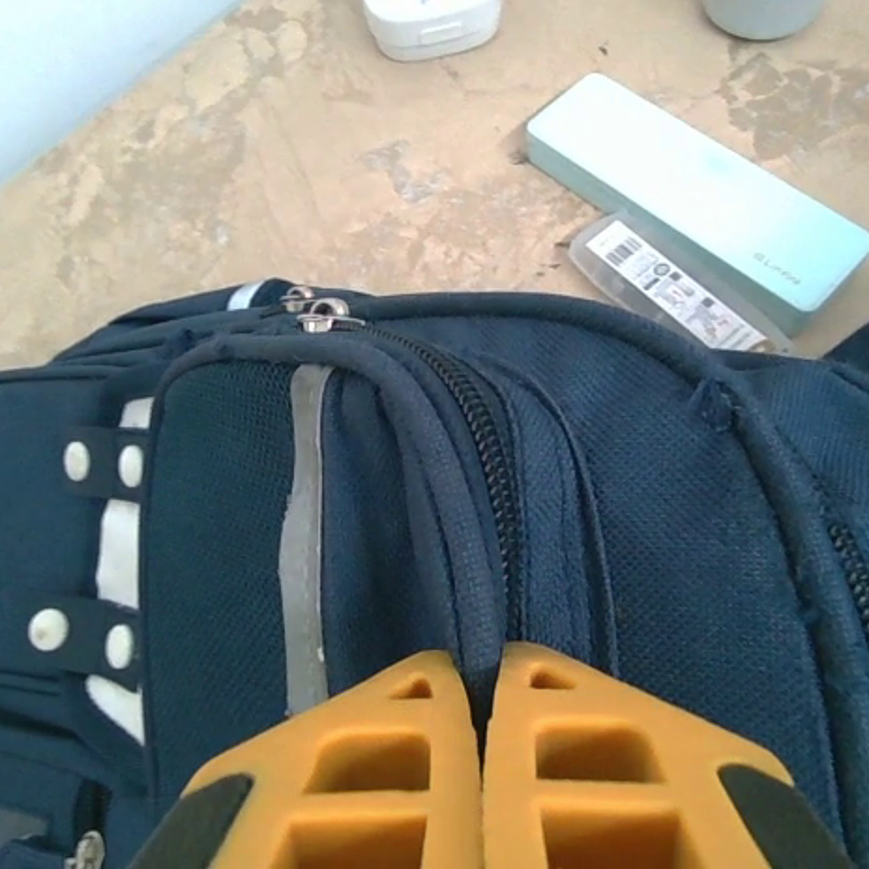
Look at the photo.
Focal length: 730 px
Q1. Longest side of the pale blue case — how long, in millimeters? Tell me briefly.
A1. Lengthwise, the pale blue case comes in at around 193 mm.

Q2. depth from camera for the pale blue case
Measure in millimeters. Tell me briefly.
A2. The pale blue case is at a depth of 386 mm.

